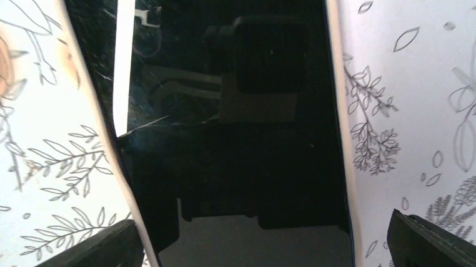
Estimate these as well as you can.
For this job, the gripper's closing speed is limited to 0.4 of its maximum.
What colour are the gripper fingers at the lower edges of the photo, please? Black
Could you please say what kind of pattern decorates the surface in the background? Leafy sprigs and flowers
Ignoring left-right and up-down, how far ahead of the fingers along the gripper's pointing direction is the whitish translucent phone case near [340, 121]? 1.8 centimeters
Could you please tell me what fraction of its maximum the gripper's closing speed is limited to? 0.4 of its maximum
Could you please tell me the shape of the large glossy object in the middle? Rectangular with straight long sides
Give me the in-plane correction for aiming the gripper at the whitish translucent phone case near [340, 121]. right by 2.4 centimeters / up by 3.5 centimeters
